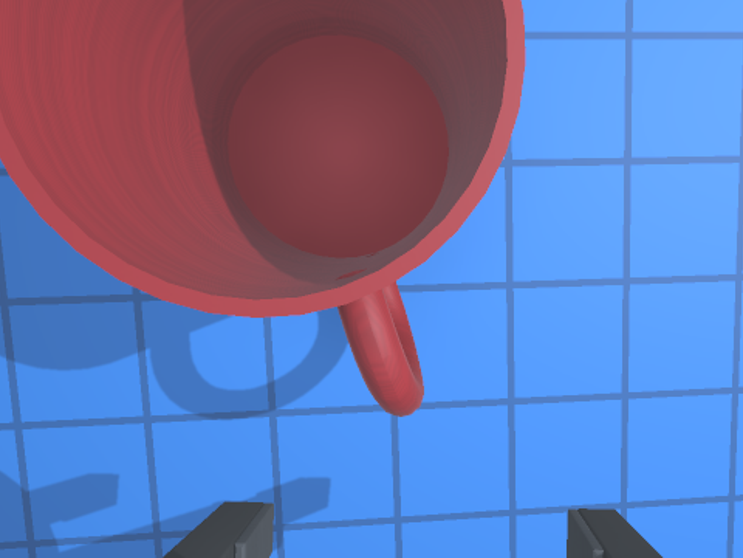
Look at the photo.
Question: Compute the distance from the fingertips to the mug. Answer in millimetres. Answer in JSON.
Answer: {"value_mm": 142}

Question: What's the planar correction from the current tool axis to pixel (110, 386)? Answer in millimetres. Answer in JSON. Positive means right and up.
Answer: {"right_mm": -119, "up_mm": 14}

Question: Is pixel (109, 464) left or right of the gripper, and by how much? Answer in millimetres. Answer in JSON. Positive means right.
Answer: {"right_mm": -121}

